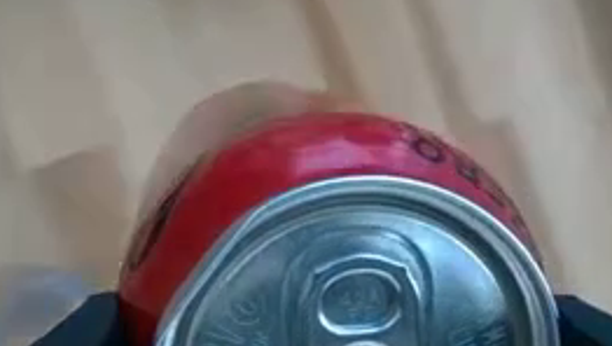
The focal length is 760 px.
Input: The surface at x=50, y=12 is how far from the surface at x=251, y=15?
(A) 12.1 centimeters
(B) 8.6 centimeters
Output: (B)
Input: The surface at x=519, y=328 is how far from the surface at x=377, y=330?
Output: 1.8 centimeters
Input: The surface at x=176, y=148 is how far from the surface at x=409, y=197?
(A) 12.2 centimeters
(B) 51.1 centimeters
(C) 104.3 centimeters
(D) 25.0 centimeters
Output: (D)
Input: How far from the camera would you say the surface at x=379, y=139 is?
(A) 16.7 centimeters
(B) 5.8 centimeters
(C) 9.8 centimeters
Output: (C)
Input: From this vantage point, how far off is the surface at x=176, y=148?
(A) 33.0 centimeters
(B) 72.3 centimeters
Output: (A)
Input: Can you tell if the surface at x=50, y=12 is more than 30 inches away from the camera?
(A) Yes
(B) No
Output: (B)
